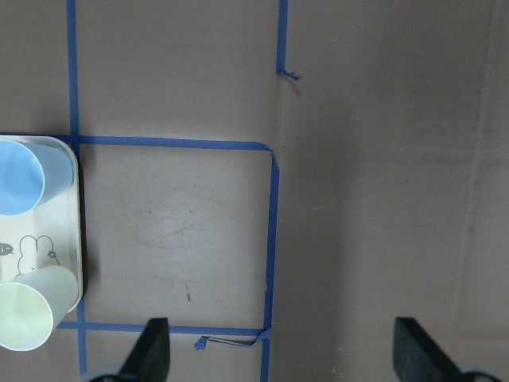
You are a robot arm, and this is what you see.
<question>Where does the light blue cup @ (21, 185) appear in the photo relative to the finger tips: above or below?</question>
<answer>The light blue cup @ (21, 185) appears above the finger tips in the photo.</answer>
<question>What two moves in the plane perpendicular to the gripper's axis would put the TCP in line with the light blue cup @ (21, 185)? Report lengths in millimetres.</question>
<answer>Shift 293 mm left and 37 mm up.</answer>
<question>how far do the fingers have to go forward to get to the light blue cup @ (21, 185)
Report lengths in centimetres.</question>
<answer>About 28.4 cm along the axis.</answer>
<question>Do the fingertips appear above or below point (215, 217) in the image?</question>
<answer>The fingertips appear below point (215, 217) in the image.</answer>
